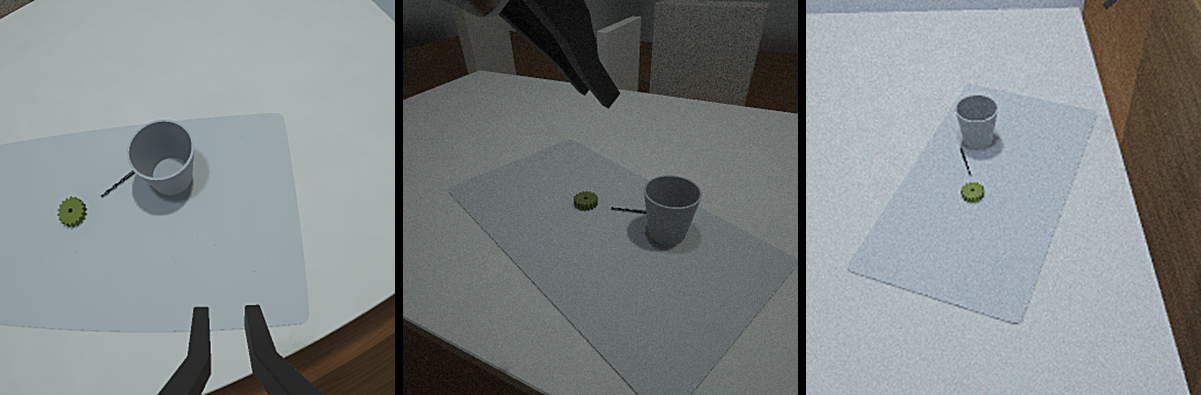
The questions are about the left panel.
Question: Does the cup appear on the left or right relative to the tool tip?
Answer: Left

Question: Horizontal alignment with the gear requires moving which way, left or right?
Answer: Left

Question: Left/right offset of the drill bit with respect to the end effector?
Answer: Left by 4.7 inches

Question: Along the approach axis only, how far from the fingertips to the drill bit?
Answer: Around 14.0 inches

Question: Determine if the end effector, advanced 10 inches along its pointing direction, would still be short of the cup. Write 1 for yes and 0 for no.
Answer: 1

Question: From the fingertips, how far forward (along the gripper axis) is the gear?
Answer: Around 12.7 inches

